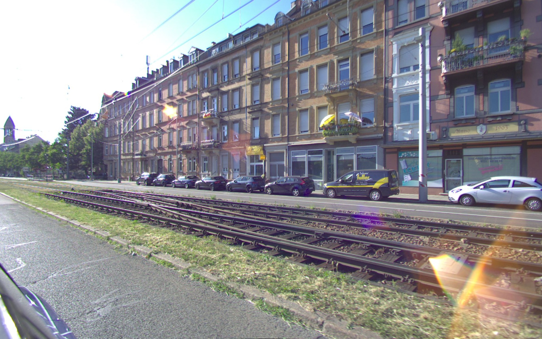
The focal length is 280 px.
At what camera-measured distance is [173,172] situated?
4148cm

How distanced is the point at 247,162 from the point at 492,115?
69.2ft

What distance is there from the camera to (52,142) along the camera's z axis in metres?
67.3

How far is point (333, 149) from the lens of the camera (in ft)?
83.6

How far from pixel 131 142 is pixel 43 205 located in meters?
42.1

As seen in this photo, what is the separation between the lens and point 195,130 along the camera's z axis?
3781cm

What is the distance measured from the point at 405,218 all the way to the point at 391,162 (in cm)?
1271

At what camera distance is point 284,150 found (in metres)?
27.4

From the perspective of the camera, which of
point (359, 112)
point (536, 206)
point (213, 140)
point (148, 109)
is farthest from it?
point (148, 109)

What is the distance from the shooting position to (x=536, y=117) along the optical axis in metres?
15.7

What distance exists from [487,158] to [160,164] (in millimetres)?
40783

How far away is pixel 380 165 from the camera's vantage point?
2135 centimetres

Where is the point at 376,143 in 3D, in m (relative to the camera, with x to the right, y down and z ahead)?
(8.40, -1.83, 21.61)

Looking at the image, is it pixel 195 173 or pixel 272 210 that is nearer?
pixel 272 210

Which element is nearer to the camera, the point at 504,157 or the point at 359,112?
the point at 504,157

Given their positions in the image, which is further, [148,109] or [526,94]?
[148,109]

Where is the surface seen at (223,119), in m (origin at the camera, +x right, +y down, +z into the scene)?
(-5.24, -5.76, 33.91)

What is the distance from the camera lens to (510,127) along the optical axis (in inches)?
647

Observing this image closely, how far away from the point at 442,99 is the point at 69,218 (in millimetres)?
21165

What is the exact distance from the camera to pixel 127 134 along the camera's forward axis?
51738mm

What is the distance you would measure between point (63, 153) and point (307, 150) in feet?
219

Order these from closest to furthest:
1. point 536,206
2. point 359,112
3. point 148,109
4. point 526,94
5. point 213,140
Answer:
point 536,206 < point 526,94 < point 359,112 < point 213,140 < point 148,109

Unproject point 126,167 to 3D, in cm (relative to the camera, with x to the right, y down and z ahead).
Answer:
(-2619, -14, 5250)
